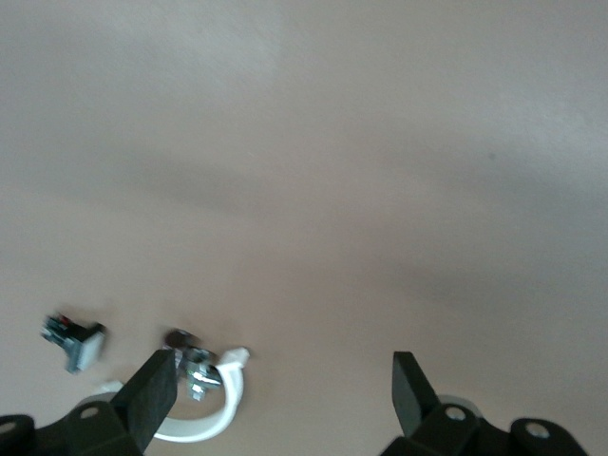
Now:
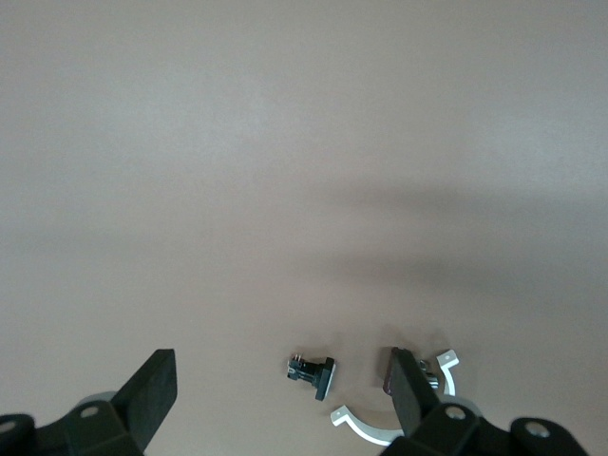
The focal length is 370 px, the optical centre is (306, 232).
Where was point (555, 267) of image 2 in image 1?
[392, 276]
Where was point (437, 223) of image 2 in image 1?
[238, 183]
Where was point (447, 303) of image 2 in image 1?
[245, 291]
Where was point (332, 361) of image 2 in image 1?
[101, 328]
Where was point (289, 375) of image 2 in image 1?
[44, 335]
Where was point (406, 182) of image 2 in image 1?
[198, 114]
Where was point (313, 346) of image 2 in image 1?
[80, 306]
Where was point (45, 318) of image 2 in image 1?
out of view
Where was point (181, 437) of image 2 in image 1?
out of view
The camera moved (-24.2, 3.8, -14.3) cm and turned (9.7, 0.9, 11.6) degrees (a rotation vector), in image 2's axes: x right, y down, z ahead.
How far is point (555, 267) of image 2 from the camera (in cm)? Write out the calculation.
In image 1: (392, 276)
Lens distortion: small
Without the rotation = (392, 276) rotated by (-9.7, -0.9, -11.6) degrees = (402, 322)
Parallax in x = 402 - 555 = -153 px
Pixels from centre = 402 - 306 = 96 px
Depth = (focal length · move right - pixels from centre · move ahead) / parallax = (370 · (-24.2) - 96 · (-14.3)) / (-153) = (-8954 - (-1372.8)) / (-153) = -7581.2 / (-153) = 49.6 cm
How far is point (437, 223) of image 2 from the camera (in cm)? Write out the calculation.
In image 1: (238, 183)
Lens distortion: small
Without the rotation = (238, 183) rotated by (-9.7, -0.9, -11.6) degrees = (230, 261)
Parallax in x = 230 - 437 = -207 px
Pixels from centre = 230 - 306 = -76 px
Depth = (focal length · move right - pixels from centre · move ahead) / parallax = (370 · (-24.2) - (-76) · (-14.3)) / (-207) = (-8954 - 1086.8) / (-207) = -10040.8 / (-207) = 48.5 cm
